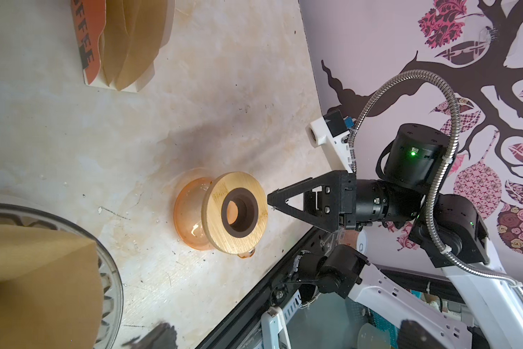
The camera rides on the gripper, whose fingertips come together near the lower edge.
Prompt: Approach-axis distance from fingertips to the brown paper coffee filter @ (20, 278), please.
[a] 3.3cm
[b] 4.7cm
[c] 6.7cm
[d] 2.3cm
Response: b

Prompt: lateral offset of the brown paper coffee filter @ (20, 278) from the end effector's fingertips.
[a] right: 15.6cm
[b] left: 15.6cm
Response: b

